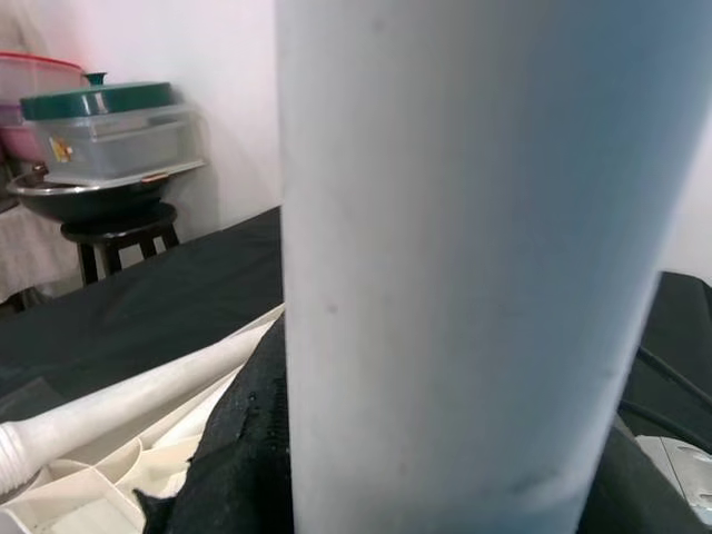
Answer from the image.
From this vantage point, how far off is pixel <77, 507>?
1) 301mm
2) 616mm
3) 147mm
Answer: 1)
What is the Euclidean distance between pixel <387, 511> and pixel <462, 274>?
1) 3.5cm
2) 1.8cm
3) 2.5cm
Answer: 1)
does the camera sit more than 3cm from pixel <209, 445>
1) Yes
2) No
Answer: 1)
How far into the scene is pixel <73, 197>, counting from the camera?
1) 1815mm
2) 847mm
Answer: 2)
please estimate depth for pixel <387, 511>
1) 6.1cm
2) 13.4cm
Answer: 1)
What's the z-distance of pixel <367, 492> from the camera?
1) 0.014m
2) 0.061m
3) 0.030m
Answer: 2)
